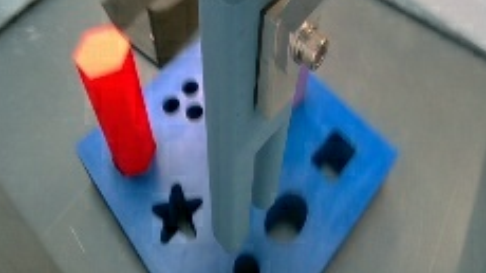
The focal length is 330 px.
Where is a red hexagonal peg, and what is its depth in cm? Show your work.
Location: (104, 60)
Endpoints: (95, 109), (140, 91)
Span in pixels = sqrt((140 - 95)^2 + (109 - 91)^2) = 48 px
Physical span ≈ 3.6 cm
Depth = focal length * physical span / span in pixels = 330 * 3.6 / 48 = 24.8 cm
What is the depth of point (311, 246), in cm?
28.2
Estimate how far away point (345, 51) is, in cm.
45.4
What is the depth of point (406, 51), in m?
0.45
